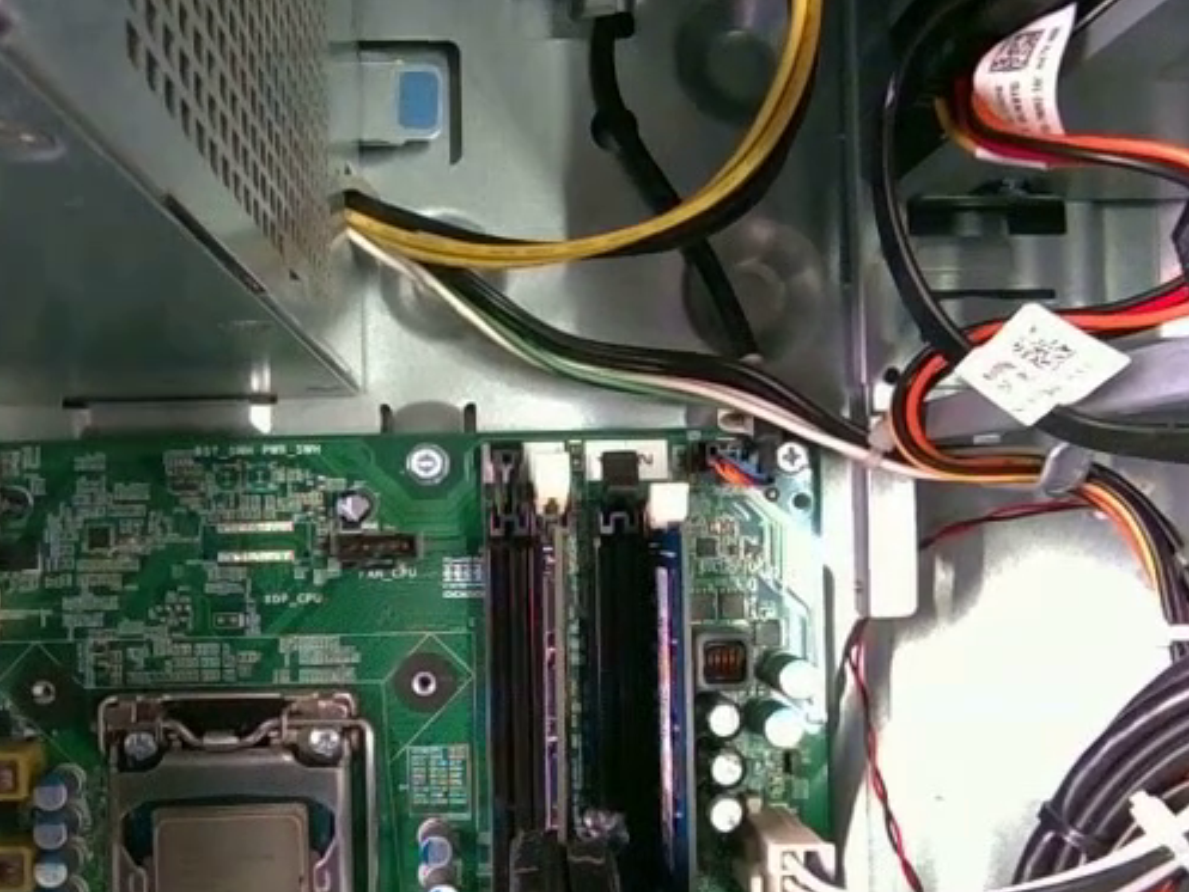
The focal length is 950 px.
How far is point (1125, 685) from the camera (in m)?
0.21
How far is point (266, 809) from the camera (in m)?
0.18
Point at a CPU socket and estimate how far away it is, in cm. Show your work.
Pixel: (230, 878)
Edges: (110, 863), (375, 845)
Size in the image = √((375 − 110)² + (863 − 845)²) = 266 px
Real size ≈ 5.1 cm
Distance = focal length × real size ÷ size in the image = 950 × 5.1 ÷ 266 = 18.2 cm
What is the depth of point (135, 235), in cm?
8.2
